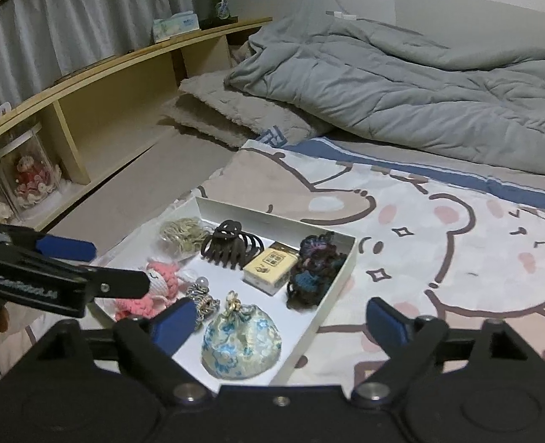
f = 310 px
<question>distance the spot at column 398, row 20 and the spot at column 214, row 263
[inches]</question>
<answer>44.8 inches</answer>
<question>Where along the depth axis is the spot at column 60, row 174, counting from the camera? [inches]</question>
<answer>29.9 inches</answer>
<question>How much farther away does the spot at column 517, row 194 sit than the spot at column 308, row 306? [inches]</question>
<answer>3.6 inches</answer>
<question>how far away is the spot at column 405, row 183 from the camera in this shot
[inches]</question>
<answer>21.7 inches</answer>
